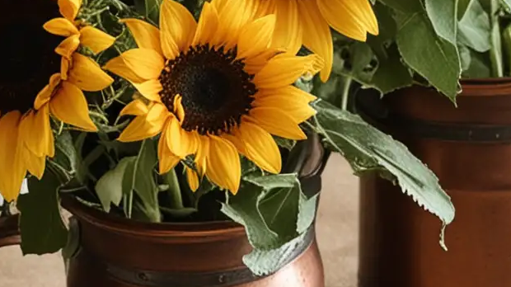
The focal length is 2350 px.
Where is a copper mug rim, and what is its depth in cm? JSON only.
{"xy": [189, 228], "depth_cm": 109.2}
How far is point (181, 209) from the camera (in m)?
1.104
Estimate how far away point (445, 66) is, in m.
1.119
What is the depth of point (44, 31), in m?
1.038
